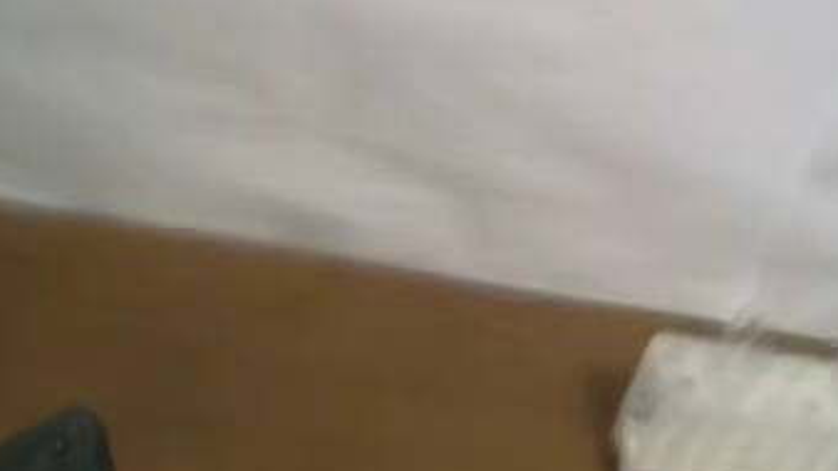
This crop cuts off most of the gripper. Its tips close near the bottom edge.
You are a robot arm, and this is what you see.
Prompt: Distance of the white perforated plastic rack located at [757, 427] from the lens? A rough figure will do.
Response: 0.49 m

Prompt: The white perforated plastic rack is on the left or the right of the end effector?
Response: Right

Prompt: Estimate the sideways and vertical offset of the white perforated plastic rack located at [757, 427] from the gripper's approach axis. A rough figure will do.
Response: 0.15 m right, 0.29 m down

